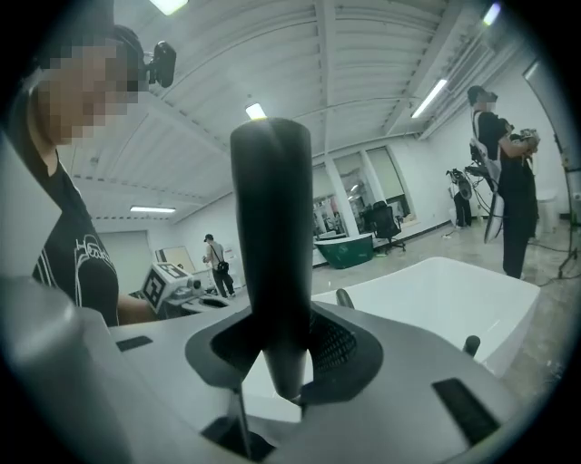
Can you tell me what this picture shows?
A fisheye view of a bright white room with a dark upright cylindrical object close to the camera, a white tub-like basin behind it, and a few people standing around.

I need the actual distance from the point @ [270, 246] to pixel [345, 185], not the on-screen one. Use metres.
3.56

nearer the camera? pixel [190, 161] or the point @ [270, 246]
point @ [270, 246]

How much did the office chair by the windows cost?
The photo can't show what the chair cost.

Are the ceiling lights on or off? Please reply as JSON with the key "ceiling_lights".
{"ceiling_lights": "on"}

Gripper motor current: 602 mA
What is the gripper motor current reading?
602 mA

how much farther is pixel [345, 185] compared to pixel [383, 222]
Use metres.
0.45

